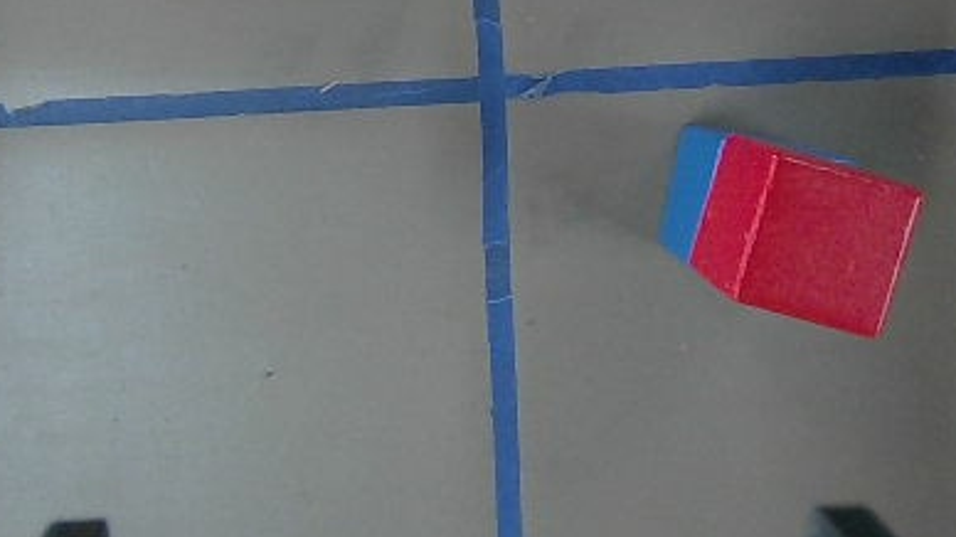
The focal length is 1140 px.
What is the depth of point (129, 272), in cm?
45.3
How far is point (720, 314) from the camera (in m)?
0.456
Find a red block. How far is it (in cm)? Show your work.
Location: (802, 237)
Endpoints: (708, 208), (901, 265)
Size in the image = sqrt((901 - 708)^2 + (265 - 208)^2) = 201 px
Real size ≈ 6.3 cm
Depth = focal length * real size / size in the image = 1140 * 6.3 / 201 = 35.7 cm
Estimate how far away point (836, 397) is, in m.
0.459
